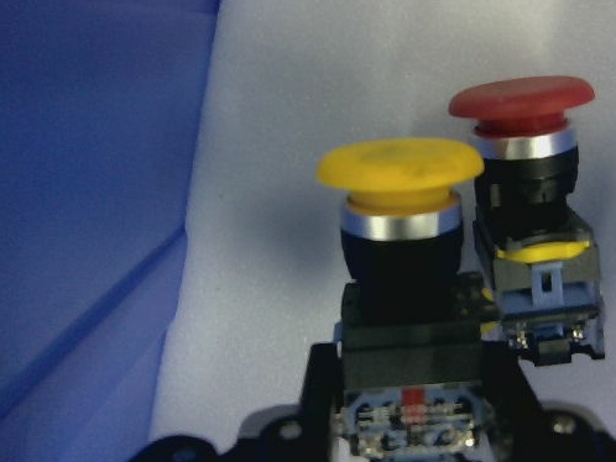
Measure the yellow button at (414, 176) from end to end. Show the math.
Physical span ≈ 3.9 cm
Edges: (317, 176), (473, 176)
Apparent span = 473 − 317 = 156 px
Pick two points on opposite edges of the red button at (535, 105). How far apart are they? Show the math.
Physical span ≈ 3.5 cm
Edges: (449, 110), (584, 103)
Apparent span = √((584 − 449)² + (110 − 103)²) = 135 px
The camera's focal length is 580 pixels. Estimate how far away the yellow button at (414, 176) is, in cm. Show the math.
Distance = focal length × physical span / apparent span = 580 × 3.9 / 156 = 14.5 cm
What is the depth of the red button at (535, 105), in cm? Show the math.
Distance = focal length × physical span / apparent span = 580 × 3.5 / 135 = 15.0 cm
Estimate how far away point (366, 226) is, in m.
0.137
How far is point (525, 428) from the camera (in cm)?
11.3
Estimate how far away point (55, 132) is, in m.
0.107
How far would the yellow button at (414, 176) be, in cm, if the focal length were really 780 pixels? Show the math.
Distance = focal length × physical span / apparent span = 780 × 3.9 / 156 = 19.5 cm
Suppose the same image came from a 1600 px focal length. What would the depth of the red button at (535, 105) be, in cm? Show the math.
Distance = focal length × physical span / apparent span = 1600 × 3.5 / 135 = 41.5 cm
